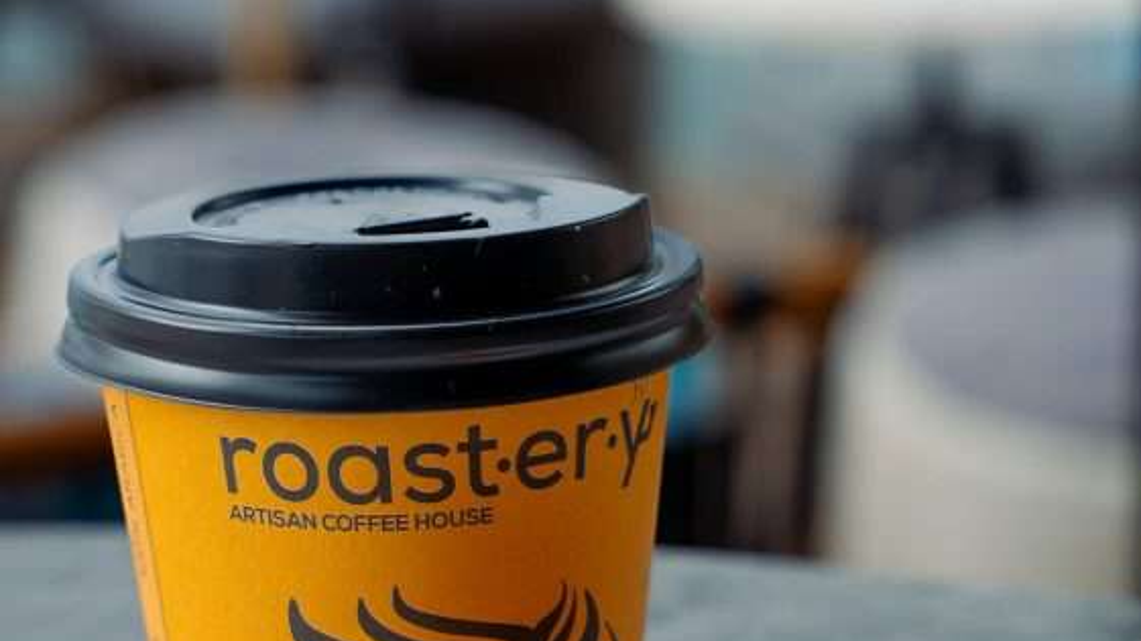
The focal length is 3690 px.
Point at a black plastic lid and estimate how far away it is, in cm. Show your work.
Pixel: (383, 294)
Opposite edges: (72, 306), (696, 281)
Span in the image = sqrt((696 - 72)^2 + (306 - 281)^2) = 625 px
Actual span: about 8.9 cm
Depth = focal length * actual span / span in the image = 3690 * 8.9 / 625 = 52.5 cm
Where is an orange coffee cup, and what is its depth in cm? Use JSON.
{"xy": [379, 526], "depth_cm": 52.9}
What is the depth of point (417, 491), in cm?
52.7
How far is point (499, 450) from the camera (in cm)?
53.0
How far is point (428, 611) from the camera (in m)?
0.535
